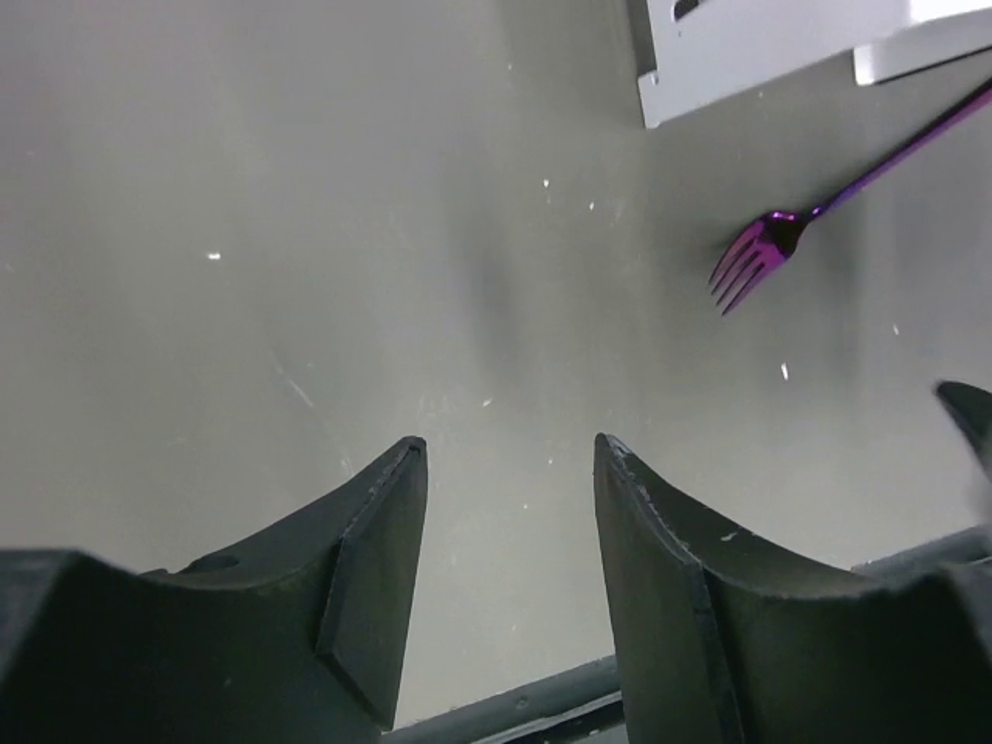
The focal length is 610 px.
Measure the gap from the fingertips to the purple fork.
1. 18.1 centimetres
2. 10.0 centimetres
1.
